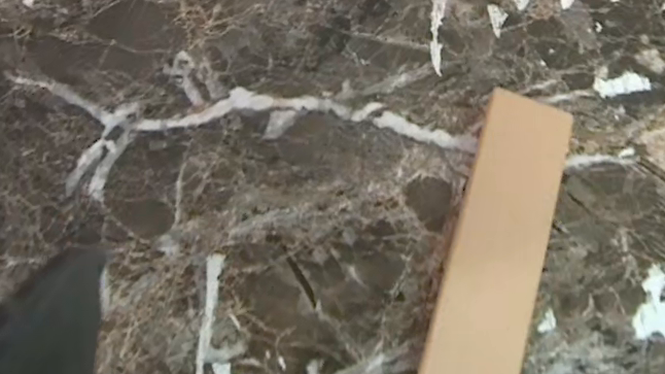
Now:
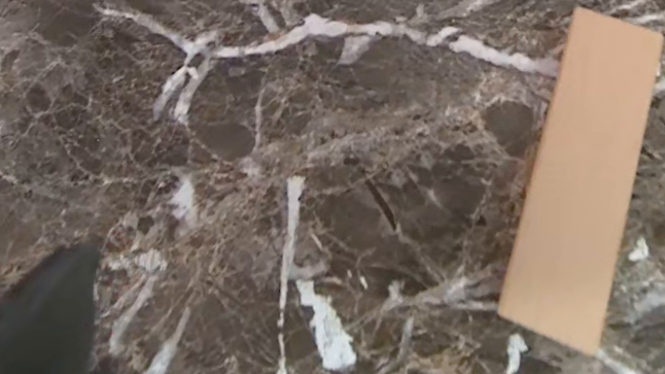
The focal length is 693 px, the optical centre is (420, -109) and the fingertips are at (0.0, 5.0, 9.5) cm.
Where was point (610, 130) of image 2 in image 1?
[525, 204]
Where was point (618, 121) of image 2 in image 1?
[531, 195]
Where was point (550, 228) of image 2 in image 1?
[467, 301]
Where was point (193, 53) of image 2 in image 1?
[111, 125]
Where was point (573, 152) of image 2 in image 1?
[490, 226]
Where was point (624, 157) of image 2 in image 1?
[537, 230]
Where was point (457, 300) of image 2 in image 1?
out of view
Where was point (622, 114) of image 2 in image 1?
[535, 189]
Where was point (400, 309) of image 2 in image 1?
out of view
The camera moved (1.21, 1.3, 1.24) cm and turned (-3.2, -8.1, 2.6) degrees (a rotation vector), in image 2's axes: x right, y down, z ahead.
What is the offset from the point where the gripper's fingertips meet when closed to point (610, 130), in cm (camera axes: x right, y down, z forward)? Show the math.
In image 1: (525, 204)
Lens distortion: small, but non-square pixels can throw off triangulation
Estimated depth ≈ 21.0 cm
Right of the camera ≈ 5.8 cm
Down from the camera ≈ 6.8 cm
From the fingertips = (right, down, depth) − fingertips = (5.8, 6.8, 21.0) − (0.0, 5.0, 9.5) = (5.8, 1.8, 11.5) cm
Would the fingertips close on that exact spot? no
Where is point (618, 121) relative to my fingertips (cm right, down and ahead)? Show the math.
In image 1: (531, 195)
Lens distortion: small, but non-square pixels can throw off triangulation
Estimated depth ≈ 21.1 cm
Right of the camera ≈ 6.0 cm
Down from the camera ≈ 6.5 cm
From the fingertips = (right, down, depth) − fingertips = (6.0, 6.5, 21.1) − (0.0, 5.0, 9.5) = (6.0, 1.5, 11.6) cm
Would the fingertips close on that exact spot? no
